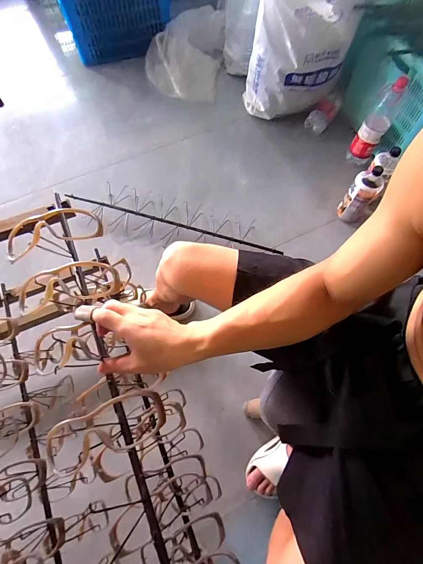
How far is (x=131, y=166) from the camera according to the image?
1033 mm

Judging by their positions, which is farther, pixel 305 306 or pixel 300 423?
pixel 300 423

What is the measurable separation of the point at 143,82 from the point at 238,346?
48.91 inches

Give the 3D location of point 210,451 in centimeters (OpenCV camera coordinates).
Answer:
(-0.3, 42.1, 74.9)

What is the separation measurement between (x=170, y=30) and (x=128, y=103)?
31.9 centimetres

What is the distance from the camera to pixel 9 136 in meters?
1.042

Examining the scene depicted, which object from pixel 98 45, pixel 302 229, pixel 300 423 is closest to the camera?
pixel 300 423

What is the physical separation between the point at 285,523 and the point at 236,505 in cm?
27.6

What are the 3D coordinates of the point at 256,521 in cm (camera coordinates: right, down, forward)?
(10.2, 54.5, 68.5)

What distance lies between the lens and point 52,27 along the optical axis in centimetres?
159.2

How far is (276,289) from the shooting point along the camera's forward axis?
417 mm

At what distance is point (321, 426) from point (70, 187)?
0.988 metres

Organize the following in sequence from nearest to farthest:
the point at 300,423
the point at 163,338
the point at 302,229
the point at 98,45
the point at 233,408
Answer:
the point at 163,338
the point at 300,423
the point at 233,408
the point at 302,229
the point at 98,45

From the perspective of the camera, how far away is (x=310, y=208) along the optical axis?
104.4 cm

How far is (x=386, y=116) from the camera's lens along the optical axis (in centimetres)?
95.9

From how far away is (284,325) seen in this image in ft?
1.282

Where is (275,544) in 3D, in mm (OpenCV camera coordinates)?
(98, 403, 462)

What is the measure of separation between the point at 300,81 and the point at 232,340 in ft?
3.317

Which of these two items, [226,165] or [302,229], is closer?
[302,229]

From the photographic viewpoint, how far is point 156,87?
123.0 centimetres

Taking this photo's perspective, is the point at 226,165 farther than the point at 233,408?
Yes

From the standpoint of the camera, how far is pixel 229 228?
0.992m

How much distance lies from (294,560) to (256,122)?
3.994ft
